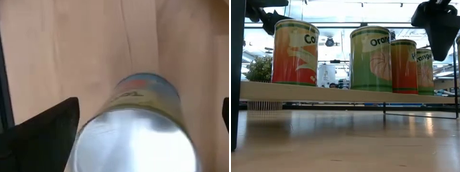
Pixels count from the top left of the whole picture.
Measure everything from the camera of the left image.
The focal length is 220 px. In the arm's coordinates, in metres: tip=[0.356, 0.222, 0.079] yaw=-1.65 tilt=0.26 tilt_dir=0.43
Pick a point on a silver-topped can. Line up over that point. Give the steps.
Silver-topped can: at (135, 146)
Spot straight below the gripper: (154, 104)
Error right in the picture: about -0.009 m
Error up in the picture: about -0.019 m
Picture right, in the arm's axes = (cos(yaw), sin(yaw)) = (cos(-1.65), sin(-1.65)) = (-0.079, -0.997)
Picture up, in the arm's axes = (-sin(yaw), cos(yaw)) = (0.997, -0.079)
Move = error right * picture right + error up * picture up = -0.009 * (-0.079, -0.997) + (-0.019) * (0.997, -0.079) = (-0.018, 0.010) m
Goal = tip + move = (0.356, 0.222) + (-0.018, 0.010) = (0.338, 0.232) m
Distance to move = sqrt((-0.018)^2 + 0.010^2) = 0.021 m
Lined up to begin with (within 0.02 m)? 0.021 >= 0.02, so no
